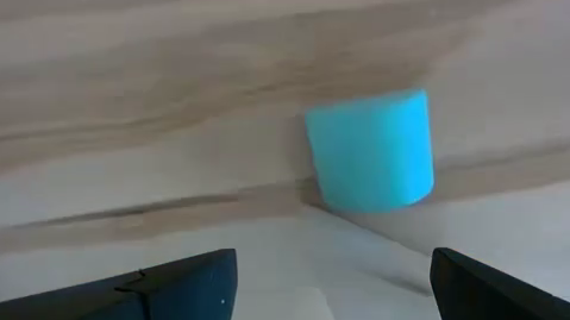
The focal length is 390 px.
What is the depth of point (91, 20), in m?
0.109
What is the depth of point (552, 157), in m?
0.132
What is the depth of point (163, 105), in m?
0.121
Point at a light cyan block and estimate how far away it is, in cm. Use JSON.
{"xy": [373, 150], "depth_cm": 11.1}
